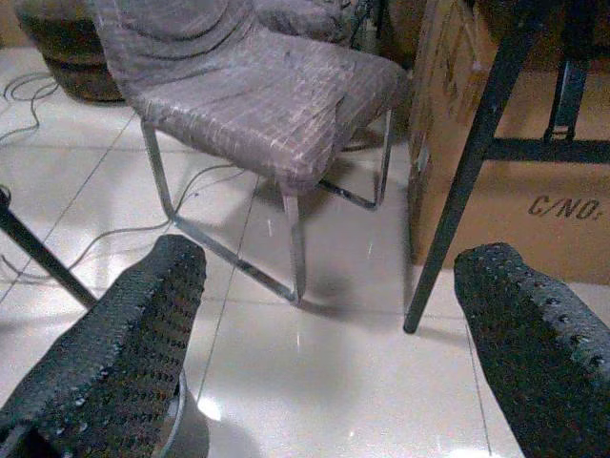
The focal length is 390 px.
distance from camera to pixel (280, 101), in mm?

Roughly 661 mm.

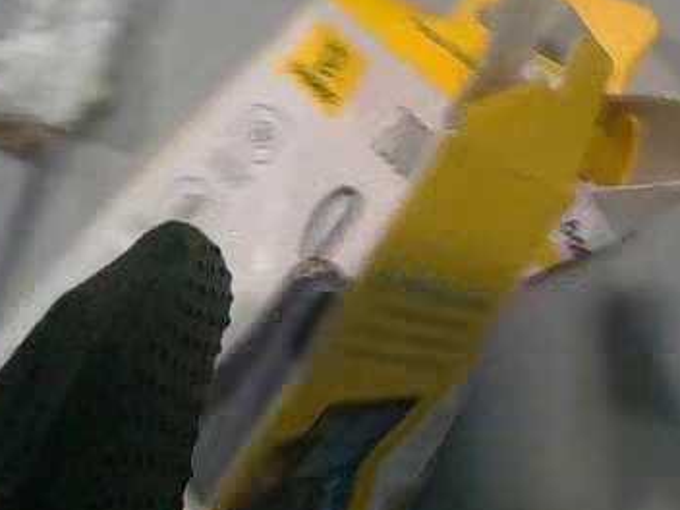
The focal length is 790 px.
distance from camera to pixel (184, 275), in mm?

Roughly 91 mm.

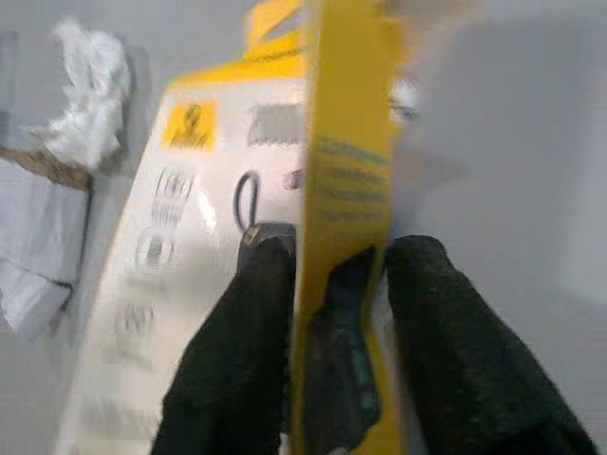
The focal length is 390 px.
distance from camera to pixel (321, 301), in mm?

Roughly 87 mm.

